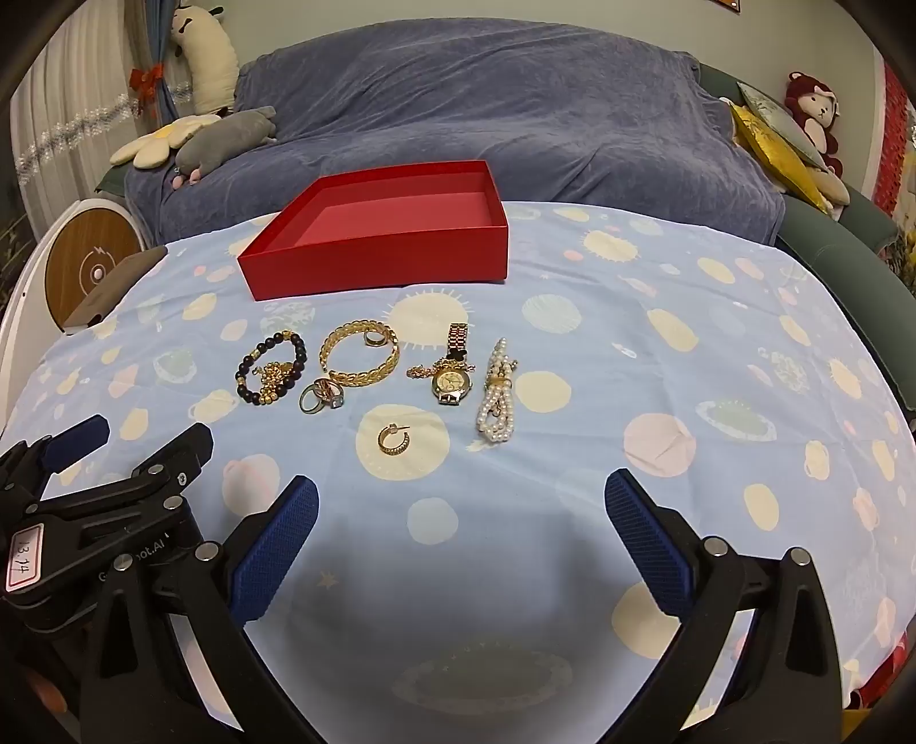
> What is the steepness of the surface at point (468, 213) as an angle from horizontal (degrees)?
roughly 2°
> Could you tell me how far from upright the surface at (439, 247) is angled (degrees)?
roughly 0°
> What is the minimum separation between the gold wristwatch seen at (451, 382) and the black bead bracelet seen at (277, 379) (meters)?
roughly 0.077 m
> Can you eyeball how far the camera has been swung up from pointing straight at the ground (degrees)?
roughly 42°
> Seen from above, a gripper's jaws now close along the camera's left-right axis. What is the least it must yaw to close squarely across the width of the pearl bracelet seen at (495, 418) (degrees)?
roughly 13°
